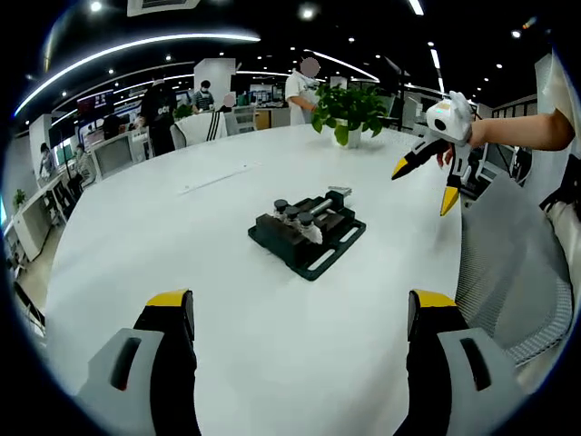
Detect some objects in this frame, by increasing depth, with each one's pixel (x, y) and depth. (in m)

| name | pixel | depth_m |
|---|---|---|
| green potted plant | [350, 112] | 0.699 |
| gray mesh chair | [179, 139] | 0.869 |
| green potted plant | [182, 111] | 2.332 |
| gray mesh chair | [241, 119] | 2.871 |

